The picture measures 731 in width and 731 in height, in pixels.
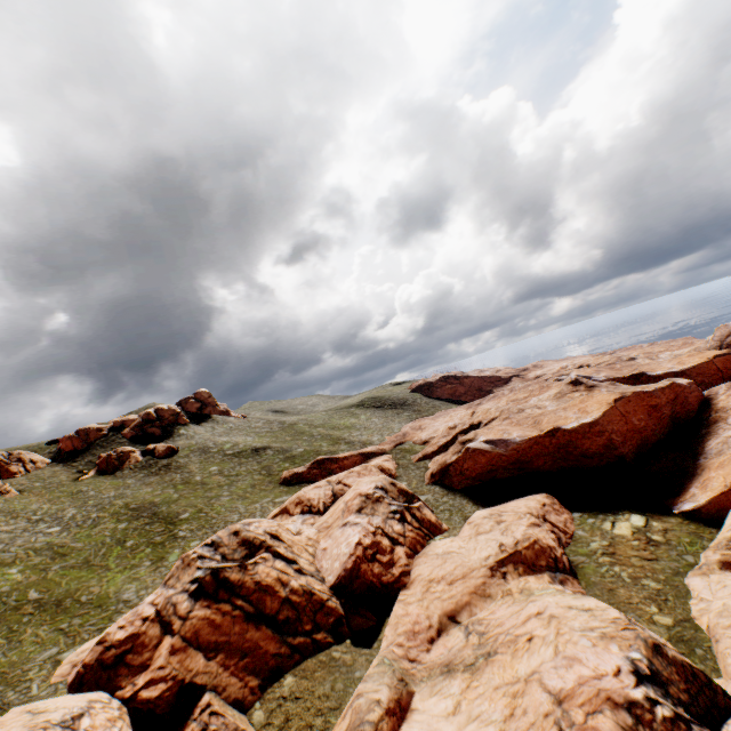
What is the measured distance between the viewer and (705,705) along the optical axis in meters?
16.4

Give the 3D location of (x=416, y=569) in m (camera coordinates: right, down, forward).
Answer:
(4.32, 17.31, 31.03)

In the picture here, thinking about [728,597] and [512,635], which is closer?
[512,635]

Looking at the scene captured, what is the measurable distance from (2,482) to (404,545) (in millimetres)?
63134

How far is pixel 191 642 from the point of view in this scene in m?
23.6

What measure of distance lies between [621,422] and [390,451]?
109ft

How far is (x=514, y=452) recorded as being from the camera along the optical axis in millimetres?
46625

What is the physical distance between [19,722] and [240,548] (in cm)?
1445

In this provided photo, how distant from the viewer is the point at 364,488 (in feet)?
132

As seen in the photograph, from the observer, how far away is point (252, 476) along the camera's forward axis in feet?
188

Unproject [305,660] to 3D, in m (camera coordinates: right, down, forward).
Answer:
(-4.12, 20.28, 25.11)

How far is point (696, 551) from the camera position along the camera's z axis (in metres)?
31.6

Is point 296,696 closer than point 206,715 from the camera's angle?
No

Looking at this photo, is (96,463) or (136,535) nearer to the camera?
(136,535)

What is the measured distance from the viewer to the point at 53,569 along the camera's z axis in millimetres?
36375

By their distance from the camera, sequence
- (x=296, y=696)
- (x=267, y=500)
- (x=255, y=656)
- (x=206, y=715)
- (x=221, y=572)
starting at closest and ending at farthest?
(x=206, y=715) < (x=296, y=696) < (x=255, y=656) < (x=221, y=572) < (x=267, y=500)

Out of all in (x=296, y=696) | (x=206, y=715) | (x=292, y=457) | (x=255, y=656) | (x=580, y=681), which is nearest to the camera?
(x=580, y=681)

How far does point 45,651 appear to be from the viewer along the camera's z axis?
89.6ft

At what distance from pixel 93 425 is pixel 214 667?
66207 mm

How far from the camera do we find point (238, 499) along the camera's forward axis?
49.8 metres

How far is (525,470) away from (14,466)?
260 ft

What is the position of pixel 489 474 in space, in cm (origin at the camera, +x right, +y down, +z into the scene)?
(1631, 1435, 4809)

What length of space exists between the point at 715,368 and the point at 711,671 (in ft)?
191
